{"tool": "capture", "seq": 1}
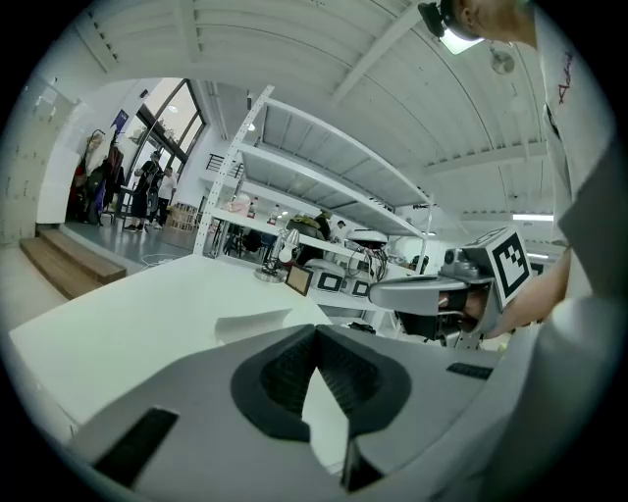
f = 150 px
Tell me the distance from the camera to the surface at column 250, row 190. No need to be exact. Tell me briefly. Somewhere near 476cm.
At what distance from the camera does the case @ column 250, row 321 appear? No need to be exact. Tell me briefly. Approximately 25cm.
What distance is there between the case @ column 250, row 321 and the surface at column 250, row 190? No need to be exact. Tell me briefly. Just about 542cm.
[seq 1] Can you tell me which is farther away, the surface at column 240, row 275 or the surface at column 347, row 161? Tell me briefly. The surface at column 347, row 161, I'd say.
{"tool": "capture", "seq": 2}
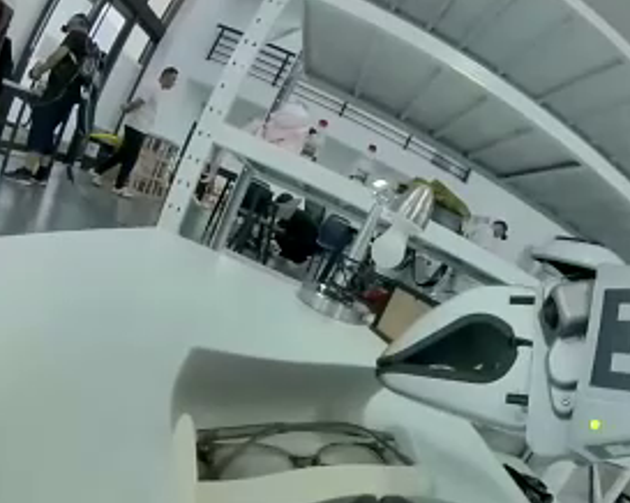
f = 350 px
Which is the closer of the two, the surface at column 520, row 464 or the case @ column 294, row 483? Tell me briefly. That's the case @ column 294, row 483.
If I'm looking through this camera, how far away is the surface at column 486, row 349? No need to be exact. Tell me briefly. The depth is 20cm.
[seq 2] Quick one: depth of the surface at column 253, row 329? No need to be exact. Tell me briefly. The depth is 42cm.
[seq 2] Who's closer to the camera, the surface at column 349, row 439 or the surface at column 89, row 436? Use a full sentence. It looks like the surface at column 89, row 436 is nearer.
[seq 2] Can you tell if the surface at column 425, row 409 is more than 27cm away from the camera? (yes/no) Yes
